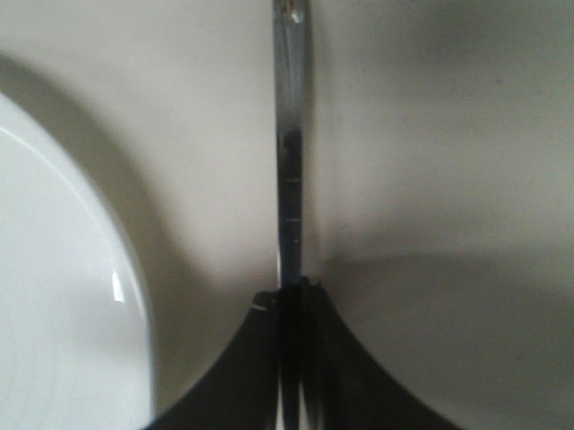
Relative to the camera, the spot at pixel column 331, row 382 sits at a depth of 2.9 inches.
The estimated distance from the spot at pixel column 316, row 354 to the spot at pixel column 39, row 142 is 3.5 inches.
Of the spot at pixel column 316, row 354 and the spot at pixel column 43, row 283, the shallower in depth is the spot at pixel column 316, row 354.
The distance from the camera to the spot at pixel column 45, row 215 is 5.1 inches.
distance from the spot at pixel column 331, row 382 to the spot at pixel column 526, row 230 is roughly 3.0 inches
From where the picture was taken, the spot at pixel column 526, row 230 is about 4.7 inches away.
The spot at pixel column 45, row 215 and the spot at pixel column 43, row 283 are 0.8 inches apart.
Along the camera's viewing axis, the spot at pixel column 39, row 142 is 4.6 inches out.
